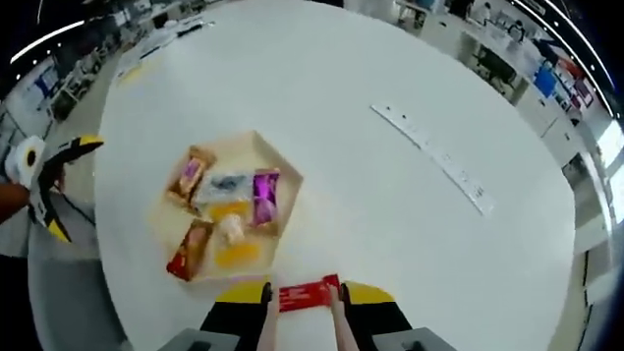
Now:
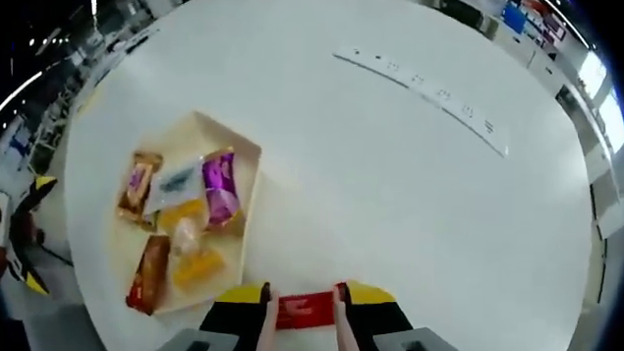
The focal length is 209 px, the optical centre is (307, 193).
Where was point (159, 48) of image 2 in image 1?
[212, 45]
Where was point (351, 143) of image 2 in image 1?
[366, 187]
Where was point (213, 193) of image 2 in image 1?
[260, 201]
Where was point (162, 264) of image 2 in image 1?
[203, 244]
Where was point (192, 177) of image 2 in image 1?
[242, 183]
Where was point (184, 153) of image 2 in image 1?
[236, 161]
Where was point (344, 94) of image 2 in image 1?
[369, 146]
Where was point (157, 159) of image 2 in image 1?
[212, 160]
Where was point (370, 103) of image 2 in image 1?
[387, 158]
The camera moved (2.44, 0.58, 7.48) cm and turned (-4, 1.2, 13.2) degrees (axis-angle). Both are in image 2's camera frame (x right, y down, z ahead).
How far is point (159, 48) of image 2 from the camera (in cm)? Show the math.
In image 1: (212, 45)
Lens distortion: too large to triangulate
Estimated depth ≈ 42.9 cm
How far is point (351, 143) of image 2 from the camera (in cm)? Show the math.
In image 1: (366, 187)
Lens distortion: small
Without the rotation = (366, 187) rotated by (4, -1.2, -13.2) degrees = (357, 160)
Disparity in y = 160 − 143 = 17 px
Pixels from centre = 160 − 193 = -33 px
Depth = (focal length × move down − pixels from centre × move ahead) ÷ disparity = (209 × 0.58 − (-33) × 7.48) ÷ 17 = (121.22 − (-246.84)) ÷ 17 = 368.06 ÷ 17 = 21.7 cm
